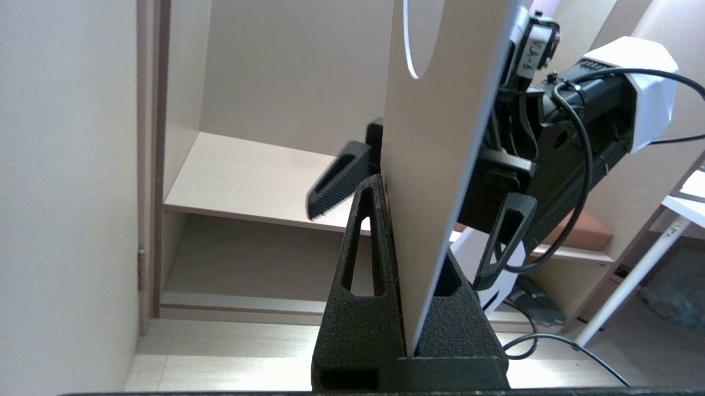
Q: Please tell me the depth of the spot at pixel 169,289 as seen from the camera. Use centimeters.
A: 102.1 centimeters
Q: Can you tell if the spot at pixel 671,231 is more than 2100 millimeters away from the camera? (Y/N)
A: N
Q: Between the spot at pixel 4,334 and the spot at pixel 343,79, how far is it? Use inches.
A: 40.6 inches
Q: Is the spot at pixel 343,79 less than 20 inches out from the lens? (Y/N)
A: N
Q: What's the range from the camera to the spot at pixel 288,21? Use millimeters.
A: 1043 millimeters
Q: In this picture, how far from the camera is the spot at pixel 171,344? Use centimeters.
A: 94.9 centimeters
